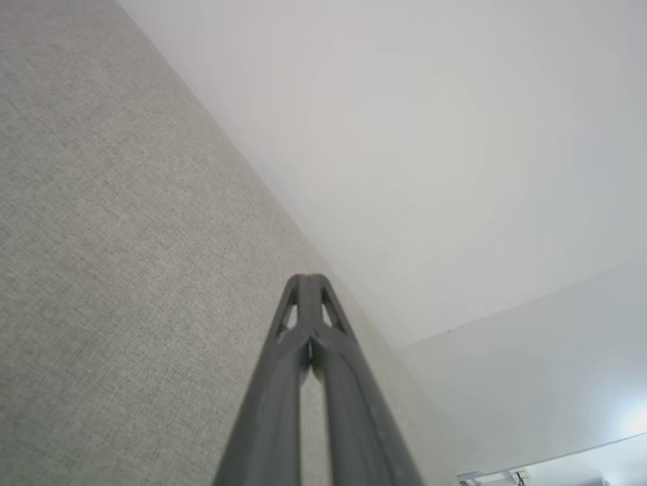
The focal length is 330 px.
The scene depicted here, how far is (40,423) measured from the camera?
0.428 feet

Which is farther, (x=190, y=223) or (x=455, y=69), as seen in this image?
(x=455, y=69)

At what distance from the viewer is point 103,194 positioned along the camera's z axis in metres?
0.201

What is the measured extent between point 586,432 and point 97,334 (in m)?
1.509

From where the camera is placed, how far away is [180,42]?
0.485m

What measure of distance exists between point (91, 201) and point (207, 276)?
91 millimetres

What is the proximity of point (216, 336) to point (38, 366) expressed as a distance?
0.104m

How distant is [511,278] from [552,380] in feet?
1.465

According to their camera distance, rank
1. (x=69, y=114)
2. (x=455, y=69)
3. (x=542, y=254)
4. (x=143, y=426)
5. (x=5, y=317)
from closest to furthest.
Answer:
(x=5, y=317), (x=143, y=426), (x=69, y=114), (x=455, y=69), (x=542, y=254)

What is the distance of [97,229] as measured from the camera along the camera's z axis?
0.611 ft

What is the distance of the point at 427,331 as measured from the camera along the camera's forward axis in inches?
34.46

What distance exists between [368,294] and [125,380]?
0.667m

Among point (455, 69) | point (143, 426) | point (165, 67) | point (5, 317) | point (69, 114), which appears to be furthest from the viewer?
point (455, 69)

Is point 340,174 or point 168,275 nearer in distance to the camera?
point 168,275

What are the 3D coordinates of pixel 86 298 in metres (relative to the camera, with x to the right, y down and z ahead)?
(-0.122, 0.028, 0.165)

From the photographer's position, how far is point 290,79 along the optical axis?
0.525 m

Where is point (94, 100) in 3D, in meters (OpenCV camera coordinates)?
(-0.170, -0.105, 0.231)

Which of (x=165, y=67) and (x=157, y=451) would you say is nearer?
(x=157, y=451)

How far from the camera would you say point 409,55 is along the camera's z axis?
0.503 meters

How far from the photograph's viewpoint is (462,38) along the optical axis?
1.591ft

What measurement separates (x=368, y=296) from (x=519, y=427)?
80.4 centimetres

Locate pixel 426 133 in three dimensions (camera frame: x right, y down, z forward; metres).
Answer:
(0.178, -0.190, 0.574)

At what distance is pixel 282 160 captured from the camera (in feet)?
1.976
